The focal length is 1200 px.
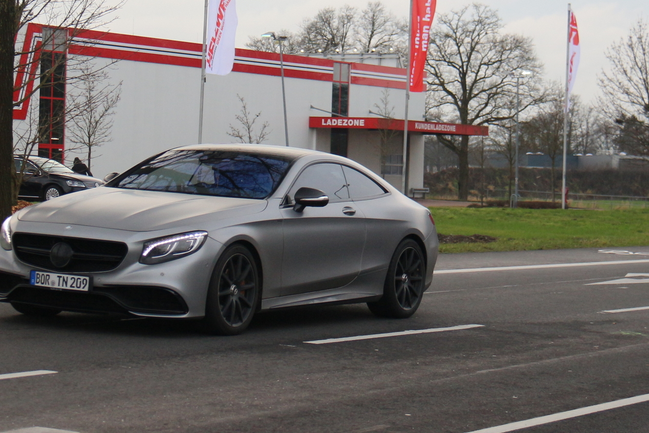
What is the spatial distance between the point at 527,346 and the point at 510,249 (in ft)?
45.1

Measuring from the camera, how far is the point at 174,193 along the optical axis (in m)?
10.1

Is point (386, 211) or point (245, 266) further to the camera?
point (386, 211)

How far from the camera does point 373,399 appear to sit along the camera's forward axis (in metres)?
7.35

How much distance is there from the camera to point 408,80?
38.2m

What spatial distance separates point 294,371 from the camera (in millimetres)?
8178

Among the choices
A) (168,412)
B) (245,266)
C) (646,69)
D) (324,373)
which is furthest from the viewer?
(646,69)

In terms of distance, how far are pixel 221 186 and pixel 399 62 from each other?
2556 inches

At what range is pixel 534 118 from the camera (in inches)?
2769

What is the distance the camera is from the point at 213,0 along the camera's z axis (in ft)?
93.7

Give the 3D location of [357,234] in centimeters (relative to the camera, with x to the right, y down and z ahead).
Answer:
(30, 16, 1097)

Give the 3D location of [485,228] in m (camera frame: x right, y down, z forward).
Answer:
(4.19, 0.32, 31.47)

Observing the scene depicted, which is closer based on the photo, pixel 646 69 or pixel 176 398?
pixel 176 398

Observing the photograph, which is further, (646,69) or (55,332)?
(646,69)

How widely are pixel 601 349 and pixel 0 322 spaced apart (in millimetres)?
5002

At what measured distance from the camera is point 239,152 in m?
10.9

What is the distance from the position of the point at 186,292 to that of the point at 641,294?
26.6 ft

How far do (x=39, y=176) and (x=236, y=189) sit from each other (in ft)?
91.4

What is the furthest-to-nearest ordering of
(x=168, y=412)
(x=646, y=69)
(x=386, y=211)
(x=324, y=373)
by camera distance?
1. (x=646, y=69)
2. (x=386, y=211)
3. (x=324, y=373)
4. (x=168, y=412)

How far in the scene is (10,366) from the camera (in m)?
7.75

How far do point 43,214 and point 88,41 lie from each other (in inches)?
1392

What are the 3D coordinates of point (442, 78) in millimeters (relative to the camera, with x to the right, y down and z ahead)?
(7232, -8506, 73983)

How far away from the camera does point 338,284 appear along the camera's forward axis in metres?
10.8
